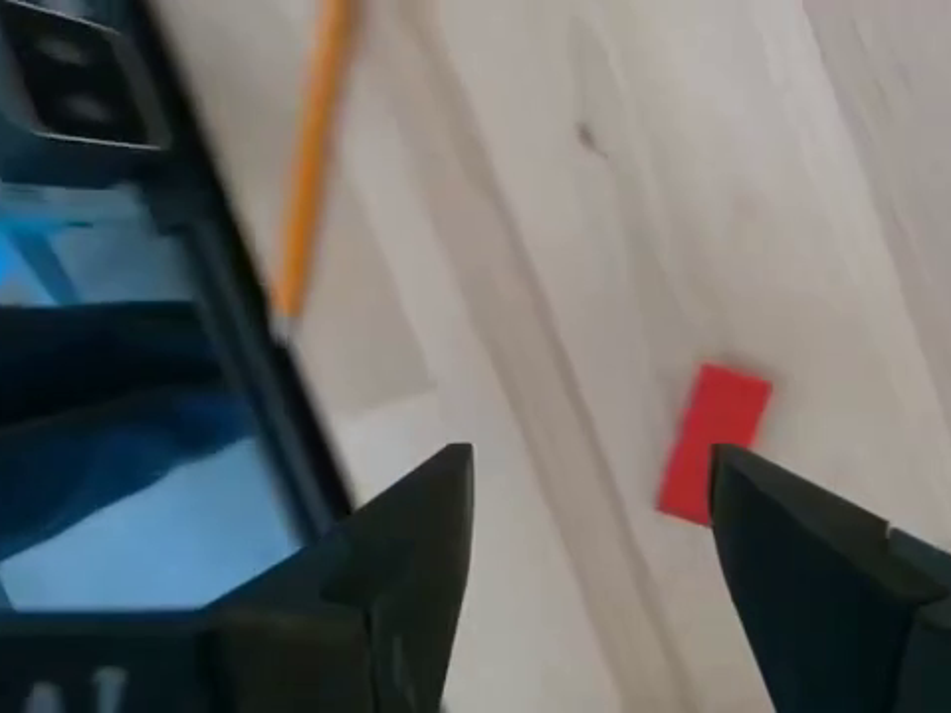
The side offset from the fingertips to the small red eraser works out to 4.3 centimetres to the right.
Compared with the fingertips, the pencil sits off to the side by 7.8 centimetres to the left.
